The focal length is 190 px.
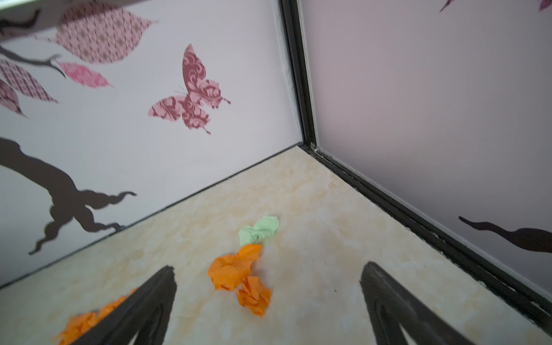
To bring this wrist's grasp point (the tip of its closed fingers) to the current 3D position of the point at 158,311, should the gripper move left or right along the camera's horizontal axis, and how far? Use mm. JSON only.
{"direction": "left", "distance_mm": 46}

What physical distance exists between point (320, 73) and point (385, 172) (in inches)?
9.79

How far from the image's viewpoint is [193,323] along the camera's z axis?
258 mm

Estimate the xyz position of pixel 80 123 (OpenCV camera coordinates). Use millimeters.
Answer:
(-392, -80, 405)

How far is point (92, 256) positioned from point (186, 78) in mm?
418

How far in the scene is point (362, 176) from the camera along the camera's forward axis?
0.44 m

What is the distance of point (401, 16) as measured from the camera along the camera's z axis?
245 millimetres

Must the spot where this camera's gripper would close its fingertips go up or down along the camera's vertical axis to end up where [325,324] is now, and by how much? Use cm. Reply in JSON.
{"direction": "down", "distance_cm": 11.9}

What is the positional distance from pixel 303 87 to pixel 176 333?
20.44 inches

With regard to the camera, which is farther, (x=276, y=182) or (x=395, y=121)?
(x=276, y=182)

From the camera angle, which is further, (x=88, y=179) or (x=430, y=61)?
(x=88, y=179)

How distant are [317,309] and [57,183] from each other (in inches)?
22.64

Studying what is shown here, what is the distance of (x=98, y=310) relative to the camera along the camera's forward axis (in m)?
0.31

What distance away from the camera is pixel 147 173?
48.7 cm

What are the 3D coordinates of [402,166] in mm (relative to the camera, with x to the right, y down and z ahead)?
(234, 4, 335)

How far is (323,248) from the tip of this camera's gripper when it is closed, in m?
0.22

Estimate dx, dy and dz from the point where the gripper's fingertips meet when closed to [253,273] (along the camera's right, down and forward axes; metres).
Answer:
(-0.020, 0.103, 0.194)

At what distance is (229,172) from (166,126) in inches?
7.60

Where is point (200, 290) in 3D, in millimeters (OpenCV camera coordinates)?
(-102, 178, 291)

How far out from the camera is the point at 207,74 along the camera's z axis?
1.501 feet

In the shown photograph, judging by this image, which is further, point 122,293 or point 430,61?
point 122,293

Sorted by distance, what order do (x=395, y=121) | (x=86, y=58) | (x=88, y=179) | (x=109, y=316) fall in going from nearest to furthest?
(x=109, y=316)
(x=395, y=121)
(x=86, y=58)
(x=88, y=179)

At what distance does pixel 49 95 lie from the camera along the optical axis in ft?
1.22

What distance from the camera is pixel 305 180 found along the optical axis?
417mm

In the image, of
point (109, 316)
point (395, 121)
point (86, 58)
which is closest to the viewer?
point (109, 316)

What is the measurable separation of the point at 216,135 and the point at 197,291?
337 millimetres

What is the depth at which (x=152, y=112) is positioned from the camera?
1.465 ft
